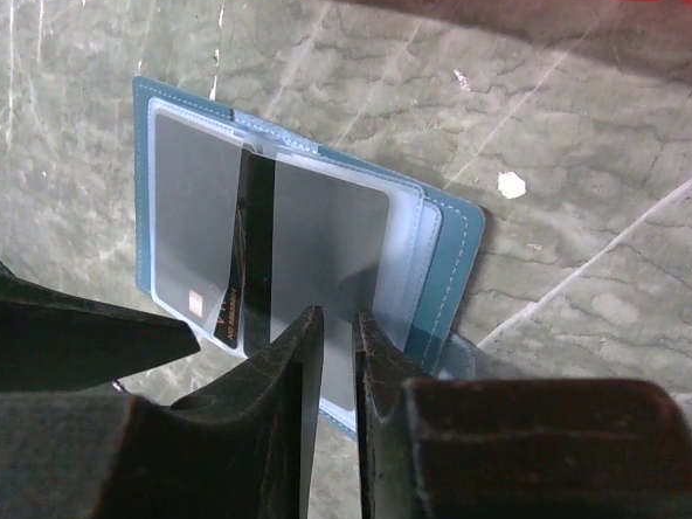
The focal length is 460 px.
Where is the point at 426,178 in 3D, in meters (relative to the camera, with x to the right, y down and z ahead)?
(0.023, -0.023, 0.132)

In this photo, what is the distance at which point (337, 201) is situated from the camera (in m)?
0.144

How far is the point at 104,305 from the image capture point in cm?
14.4

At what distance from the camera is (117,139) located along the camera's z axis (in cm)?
22.4

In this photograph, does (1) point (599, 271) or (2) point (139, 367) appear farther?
(2) point (139, 367)

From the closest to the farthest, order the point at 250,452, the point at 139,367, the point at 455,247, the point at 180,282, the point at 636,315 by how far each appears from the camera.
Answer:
the point at 250,452 → the point at 636,315 → the point at 455,247 → the point at 139,367 → the point at 180,282

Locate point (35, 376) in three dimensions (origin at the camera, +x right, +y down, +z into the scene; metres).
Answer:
(-0.093, 0.035, 0.138)

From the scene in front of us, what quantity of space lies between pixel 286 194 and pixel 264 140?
20mm

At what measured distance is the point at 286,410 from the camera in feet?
0.249

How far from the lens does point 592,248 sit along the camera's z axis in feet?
0.363

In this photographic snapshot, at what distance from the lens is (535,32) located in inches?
4.13

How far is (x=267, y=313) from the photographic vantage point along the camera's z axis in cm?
17.7

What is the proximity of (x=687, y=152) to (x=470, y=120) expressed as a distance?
0.049 metres

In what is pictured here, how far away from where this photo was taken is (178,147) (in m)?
0.181

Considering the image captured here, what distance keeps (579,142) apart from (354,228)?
0.066m

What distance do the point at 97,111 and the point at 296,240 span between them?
143mm

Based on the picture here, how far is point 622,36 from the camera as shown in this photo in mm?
95

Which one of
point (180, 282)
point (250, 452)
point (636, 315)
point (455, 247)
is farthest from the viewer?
point (180, 282)

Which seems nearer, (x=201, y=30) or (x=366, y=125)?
(x=366, y=125)

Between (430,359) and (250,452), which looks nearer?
(250,452)

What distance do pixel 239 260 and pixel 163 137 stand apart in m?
0.059

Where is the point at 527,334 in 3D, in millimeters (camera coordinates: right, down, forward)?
(51, 21, 127)

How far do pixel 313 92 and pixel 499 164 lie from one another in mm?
65
